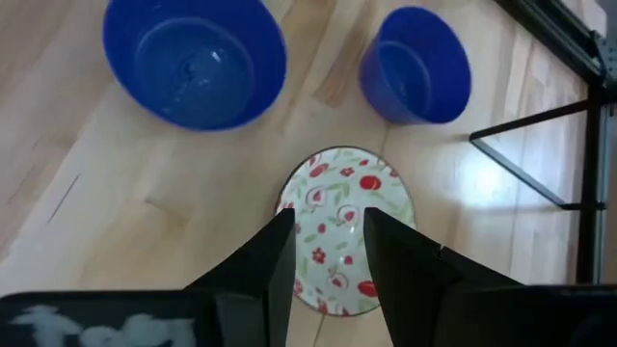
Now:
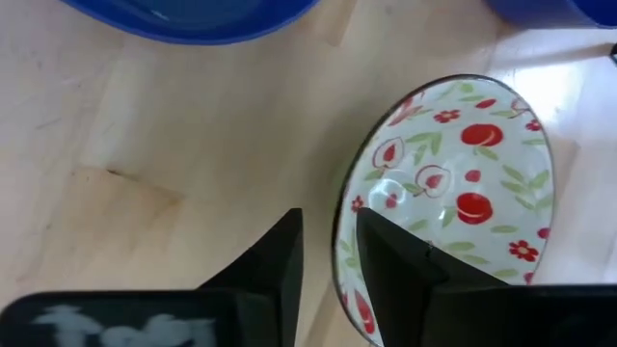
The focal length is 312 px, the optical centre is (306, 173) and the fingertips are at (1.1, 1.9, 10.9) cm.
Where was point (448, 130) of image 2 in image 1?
[351, 181]
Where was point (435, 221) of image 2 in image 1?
[352, 242]
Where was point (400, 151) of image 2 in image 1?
[324, 196]
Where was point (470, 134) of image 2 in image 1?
[364, 183]
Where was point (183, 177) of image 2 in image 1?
[189, 207]
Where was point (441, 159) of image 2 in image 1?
[351, 201]
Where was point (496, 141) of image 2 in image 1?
[378, 186]
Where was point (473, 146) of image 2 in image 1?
[368, 191]
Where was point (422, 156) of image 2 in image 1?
[339, 199]
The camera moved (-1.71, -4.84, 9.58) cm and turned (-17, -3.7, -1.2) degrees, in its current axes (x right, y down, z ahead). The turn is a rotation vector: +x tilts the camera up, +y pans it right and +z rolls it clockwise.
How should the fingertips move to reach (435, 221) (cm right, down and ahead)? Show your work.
Same point in image 1: (352, 242)
Lens distortion: small
Corrected for the turn = (352, 242) rotated by (17, 3.7, 1.2) degrees = (371, 150)
Parallax in y = 150 - 221 = -71 px
Pixels from centre = 150 - 173 = -23 px
Depth = (focal length * move down - pixels from centre * move ahead) / parallax = (312 * (-4.84) - (-23) * 9.58) / (-71) = (-1510.08 - (-220.34)) / (-71) = -1289.74 / (-71) = 18.2 cm
Right of the camera = (x - centre x) * depth / focal length = (435 - 306) * 18.2 / 312 = 7.5 cm
Down from the camera = (y - centre y) * depth / focal length = (221 - 173) * 18.2 / 312 = 2.8 cm
From the fingertips = (right, down, depth) - fingertips = (7.5, 2.8, 18.2) - (1.1, 1.9, 10.9) = (6.4, 0.9, 7.3) cm
Would closing now pinch that exact spot? no
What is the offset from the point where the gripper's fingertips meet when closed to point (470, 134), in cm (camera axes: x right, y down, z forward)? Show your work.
Same point in image 1: (364, 183)
Lens distortion: small
Corrected for the turn = (364, 183) rotated by (17, 3.7, 1.2) degrees = (388, 89)
Parallax in x = 388 - 470 = -82 px
Pixels from centre = 388 - 306 = 82 px
Depth = (focal length * move right - pixels from centre * move ahead) / parallax = (312 * (-1.71) - 82 * 9.58) / (-82) = (-533.52 - 785.56) / (-82) = -1319.08 / (-82) = 16.1 cm
Right of the camera = (x - centre x) * depth / focal length = (470 - 306) * 16.1 / 312 = 8.5 cm
Down from the camera = (y - centre y) * depth / focal length = (134 - 173) * 16.1 / 312 = -2.0 cm
From the fingertips = (right, down, depth) - fingertips = (8.5, -2.0, 16.1) - (1.1, 1.9, 10.9) = (7.4, -3.9, 5.2) cm
Would closing now pinch that exact spot? no
